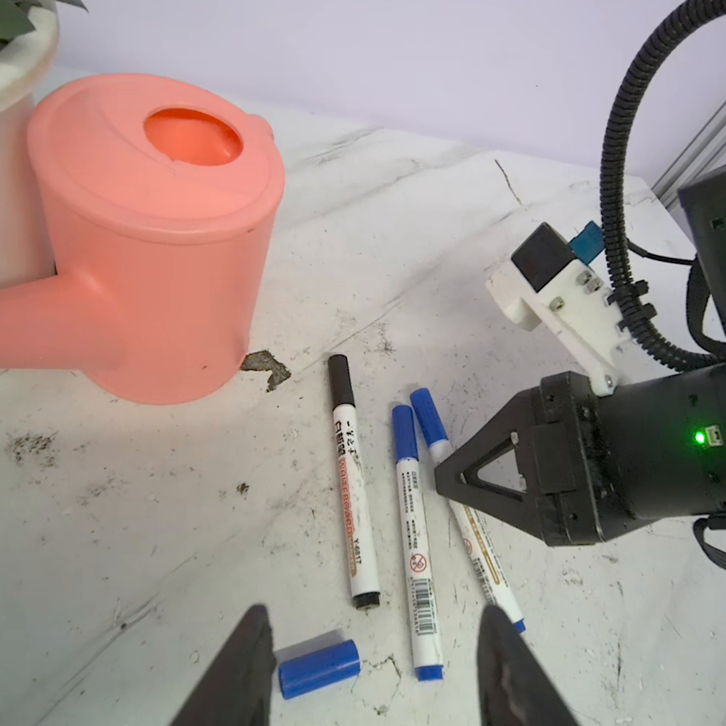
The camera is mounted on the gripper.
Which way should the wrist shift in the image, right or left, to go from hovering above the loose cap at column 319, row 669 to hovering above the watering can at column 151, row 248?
Left.
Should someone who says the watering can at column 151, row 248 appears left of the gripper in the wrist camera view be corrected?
No.
